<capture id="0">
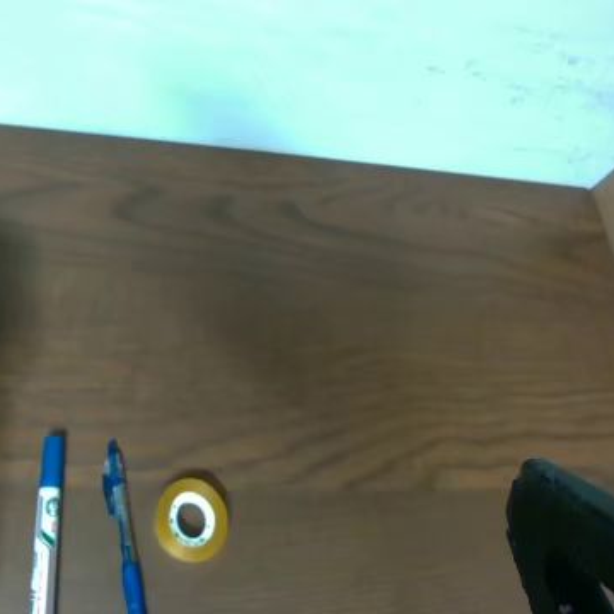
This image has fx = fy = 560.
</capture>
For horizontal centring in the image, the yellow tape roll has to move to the right.
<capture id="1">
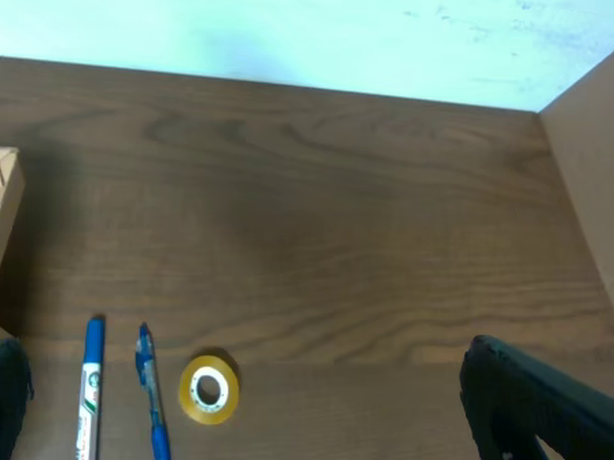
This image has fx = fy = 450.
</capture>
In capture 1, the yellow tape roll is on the left.
